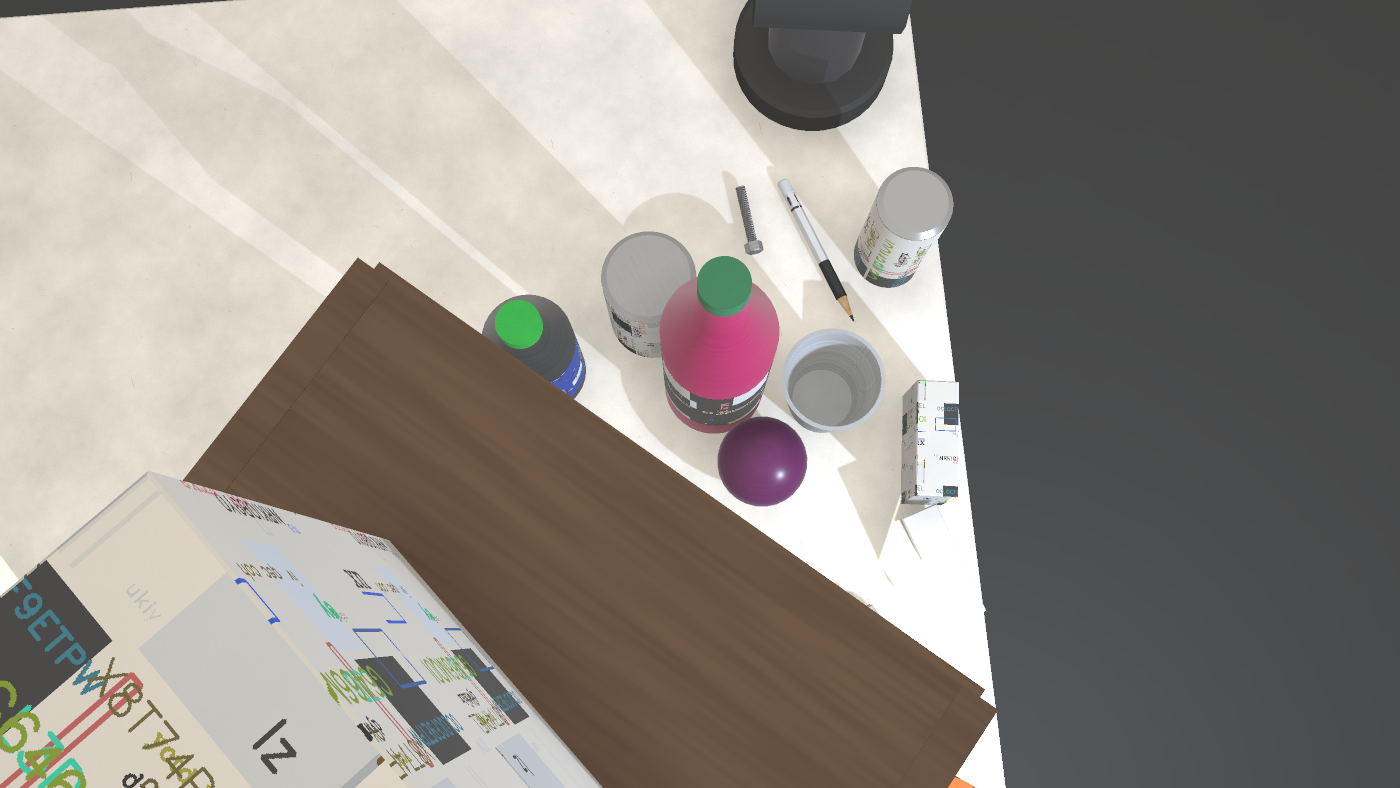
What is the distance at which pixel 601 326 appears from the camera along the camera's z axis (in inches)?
39.35

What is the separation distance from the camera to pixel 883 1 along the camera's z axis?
0.853m

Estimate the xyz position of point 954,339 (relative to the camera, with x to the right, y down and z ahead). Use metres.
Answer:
(0.360, -0.077, 1.811)

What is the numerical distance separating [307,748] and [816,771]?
0.255 m

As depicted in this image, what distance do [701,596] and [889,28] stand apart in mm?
531

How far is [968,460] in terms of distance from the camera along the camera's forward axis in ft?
5.840

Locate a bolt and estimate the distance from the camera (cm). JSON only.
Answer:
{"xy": [748, 223], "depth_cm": 100.6}

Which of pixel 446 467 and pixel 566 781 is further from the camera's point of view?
pixel 446 467

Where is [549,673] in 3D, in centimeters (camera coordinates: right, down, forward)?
(-5.6, 10.4, 47.8)

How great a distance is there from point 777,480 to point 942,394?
0.135 metres

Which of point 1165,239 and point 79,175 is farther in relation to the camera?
point 1165,239

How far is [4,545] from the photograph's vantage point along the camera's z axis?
965mm

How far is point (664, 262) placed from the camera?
2.896ft

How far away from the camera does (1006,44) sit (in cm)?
189.2

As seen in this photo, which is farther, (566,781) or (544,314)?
(544,314)

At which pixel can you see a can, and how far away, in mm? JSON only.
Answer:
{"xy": [902, 226], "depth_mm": 876}

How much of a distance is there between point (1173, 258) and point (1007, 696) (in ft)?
2.188

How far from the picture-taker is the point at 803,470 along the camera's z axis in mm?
934

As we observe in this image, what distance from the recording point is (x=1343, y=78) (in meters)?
1.886
